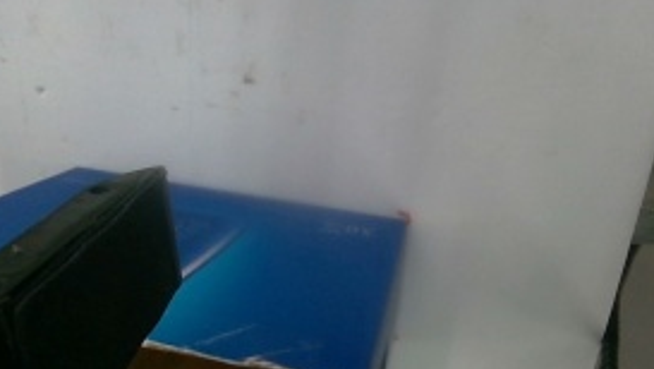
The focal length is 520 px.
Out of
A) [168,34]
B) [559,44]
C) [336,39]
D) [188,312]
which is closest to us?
[188,312]

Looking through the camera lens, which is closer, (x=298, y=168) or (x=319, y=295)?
(x=319, y=295)

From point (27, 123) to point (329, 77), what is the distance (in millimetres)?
227

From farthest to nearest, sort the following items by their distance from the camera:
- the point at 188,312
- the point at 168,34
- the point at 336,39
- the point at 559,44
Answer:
the point at 168,34, the point at 336,39, the point at 559,44, the point at 188,312

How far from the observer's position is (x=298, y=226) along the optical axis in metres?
0.330

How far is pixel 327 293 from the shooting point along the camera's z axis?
26.3 cm

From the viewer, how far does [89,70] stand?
368 mm

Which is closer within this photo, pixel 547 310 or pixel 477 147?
pixel 477 147

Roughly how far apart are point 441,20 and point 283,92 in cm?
11.0

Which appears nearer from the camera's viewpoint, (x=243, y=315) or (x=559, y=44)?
(x=243, y=315)

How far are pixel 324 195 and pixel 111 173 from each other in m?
0.153

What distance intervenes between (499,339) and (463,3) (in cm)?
22.9

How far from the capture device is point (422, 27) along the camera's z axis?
305 millimetres

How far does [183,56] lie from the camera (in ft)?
1.142

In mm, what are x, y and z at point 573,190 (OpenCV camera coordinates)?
(156, 4, 315)

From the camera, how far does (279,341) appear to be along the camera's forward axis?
226 mm

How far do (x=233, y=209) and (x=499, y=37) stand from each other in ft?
0.650

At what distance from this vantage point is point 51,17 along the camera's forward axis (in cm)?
36.1

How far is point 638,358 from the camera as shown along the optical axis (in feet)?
3.348

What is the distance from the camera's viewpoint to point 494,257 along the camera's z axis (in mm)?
342

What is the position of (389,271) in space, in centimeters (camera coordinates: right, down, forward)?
(3.5, 4.8, 28.6)

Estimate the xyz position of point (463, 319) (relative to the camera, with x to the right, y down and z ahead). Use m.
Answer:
(0.097, 0.096, 0.363)

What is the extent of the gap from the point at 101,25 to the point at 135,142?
0.264 feet
